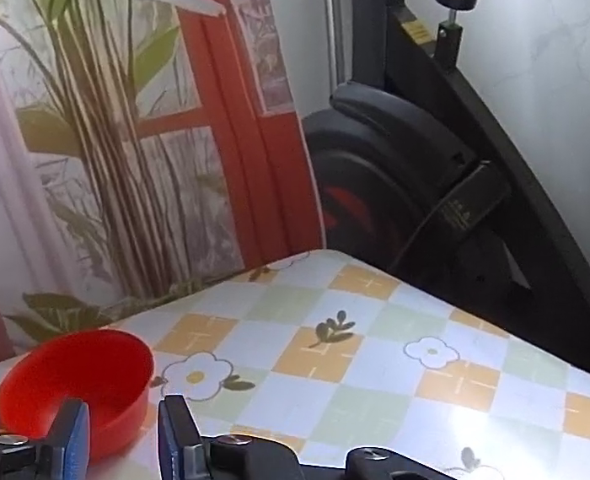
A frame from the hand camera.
**Question:** Pick the nearer of the spot at column 84, row 132 and the spot at column 463, row 378.
**Answer:** I'd say the spot at column 463, row 378.

**Question:** Quick one: depth of the spot at column 168, row 308, in inches?
**Answer:** I'd say 22.6 inches.

**Question:** Relative to the camera, is the spot at column 369, row 192 farther off than the spot at column 109, row 228? Answer yes or no.
**Answer:** Yes.

**Question:** What distance is the spot at column 146, row 79 from the camera at, in inches?
**Answer:** Depth: 24.6 inches.

**Question:** What distance separates the spot at column 211, row 270 from the camera, in inches?
**Answer:** Its depth is about 29.1 inches.

